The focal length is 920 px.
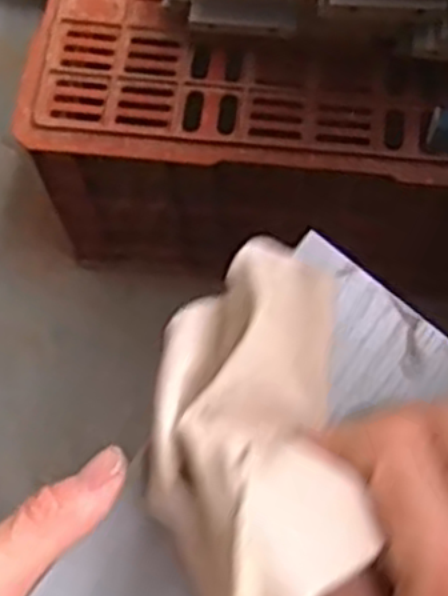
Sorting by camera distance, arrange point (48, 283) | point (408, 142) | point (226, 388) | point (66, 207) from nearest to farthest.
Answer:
point (226, 388) → point (408, 142) → point (66, 207) → point (48, 283)

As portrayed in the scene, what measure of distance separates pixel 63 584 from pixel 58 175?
47.3 centimetres

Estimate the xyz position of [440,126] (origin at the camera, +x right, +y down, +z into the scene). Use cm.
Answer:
(15.8, -12.5, 65.4)

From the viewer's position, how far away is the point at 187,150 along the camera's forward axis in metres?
0.702

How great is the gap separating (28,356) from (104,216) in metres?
0.178

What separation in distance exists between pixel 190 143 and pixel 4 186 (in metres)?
0.314

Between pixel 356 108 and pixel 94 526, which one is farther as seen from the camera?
pixel 356 108

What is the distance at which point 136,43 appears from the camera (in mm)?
731

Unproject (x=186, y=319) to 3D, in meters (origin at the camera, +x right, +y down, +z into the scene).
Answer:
(-0.013, 0.007, 0.328)

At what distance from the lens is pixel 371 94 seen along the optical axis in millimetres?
702

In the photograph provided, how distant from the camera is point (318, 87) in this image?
0.710m

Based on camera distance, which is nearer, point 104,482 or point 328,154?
point 104,482

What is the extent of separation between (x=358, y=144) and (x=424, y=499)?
452 millimetres

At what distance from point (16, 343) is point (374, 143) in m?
0.416

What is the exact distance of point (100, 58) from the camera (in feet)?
2.377

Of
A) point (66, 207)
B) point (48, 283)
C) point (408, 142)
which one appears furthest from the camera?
point (48, 283)

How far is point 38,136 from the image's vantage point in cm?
70.9

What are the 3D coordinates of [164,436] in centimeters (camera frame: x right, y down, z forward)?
(-1.9, 4.6, 30.7)

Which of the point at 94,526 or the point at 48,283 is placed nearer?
the point at 94,526

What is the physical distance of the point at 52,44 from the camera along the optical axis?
72.7 cm

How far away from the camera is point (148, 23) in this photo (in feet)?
2.421

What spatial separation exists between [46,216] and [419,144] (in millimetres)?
423

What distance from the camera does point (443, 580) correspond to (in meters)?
0.270
